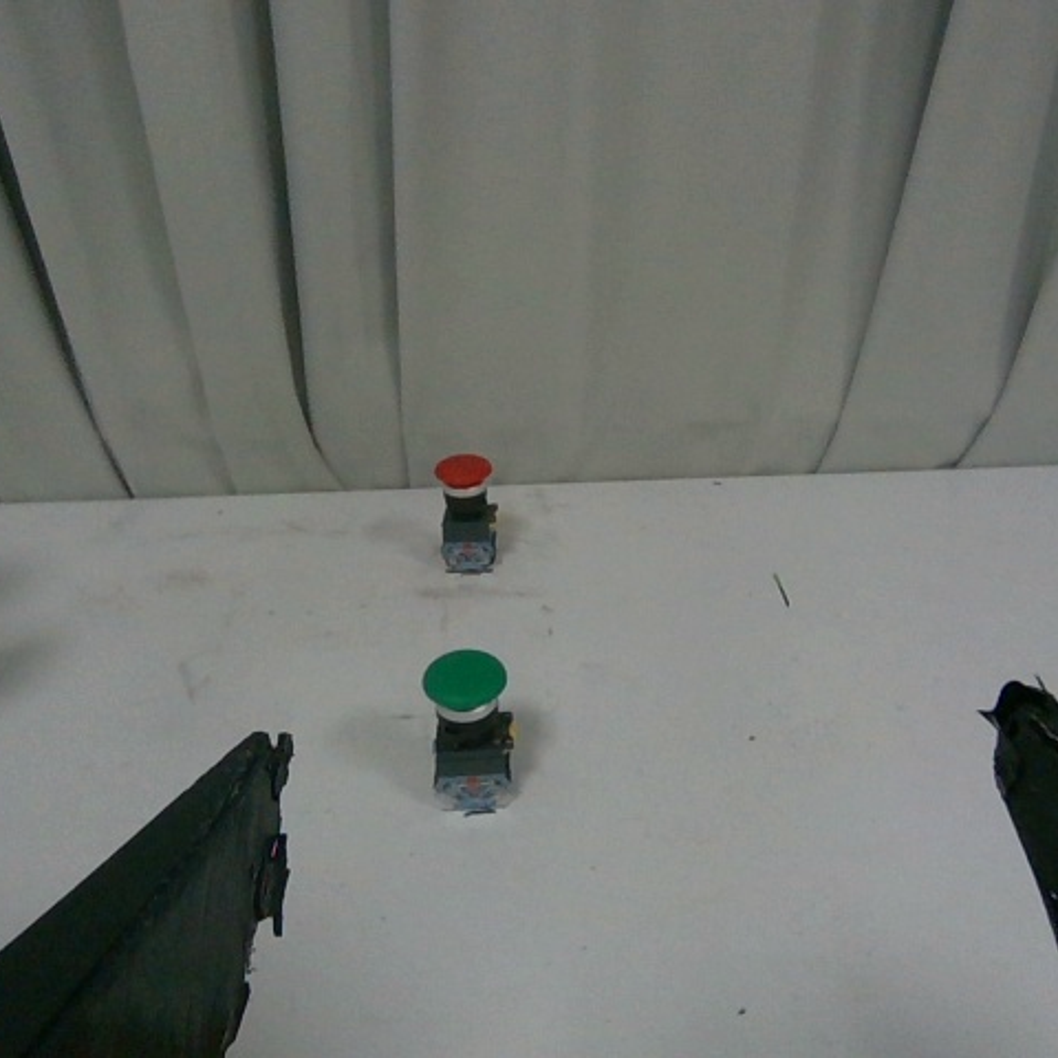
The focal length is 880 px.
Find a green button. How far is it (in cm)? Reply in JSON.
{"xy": [461, 682], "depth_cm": 40.3}
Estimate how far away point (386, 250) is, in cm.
60.1
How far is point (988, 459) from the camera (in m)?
0.72
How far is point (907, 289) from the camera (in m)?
0.62
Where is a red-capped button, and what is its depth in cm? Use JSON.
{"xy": [461, 472], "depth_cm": 58.2}
